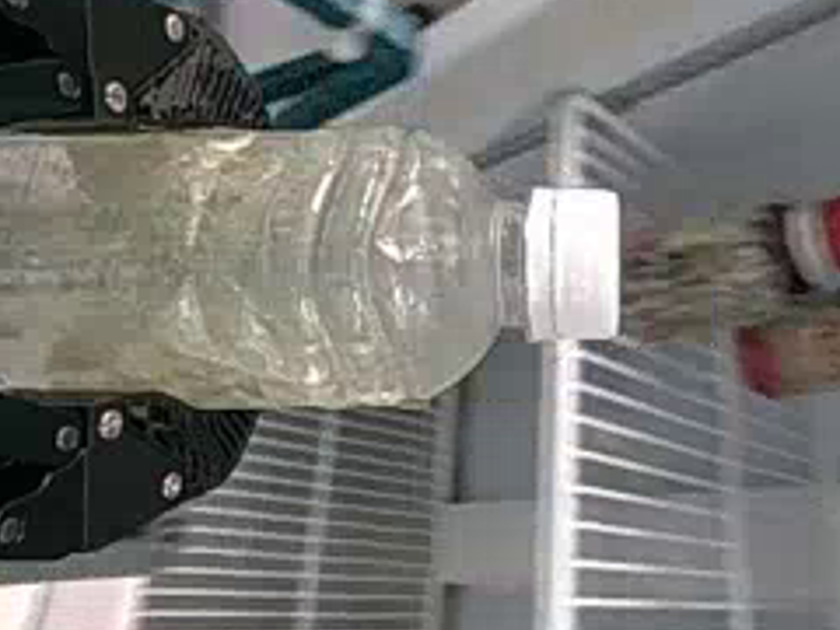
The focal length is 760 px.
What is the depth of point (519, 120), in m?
0.492
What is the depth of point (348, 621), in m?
0.789
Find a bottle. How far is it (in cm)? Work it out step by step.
Position in the image: (229, 267)
Edges: (248, 134), (248, 404)
Size in pixels = 404 - 134 = 270 px
Actual size ≈ 5.3 cm
Depth = focal length · actual size / size in pixels = 760 · 5.3 / 270 = 14.9 cm
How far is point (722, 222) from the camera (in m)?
0.390
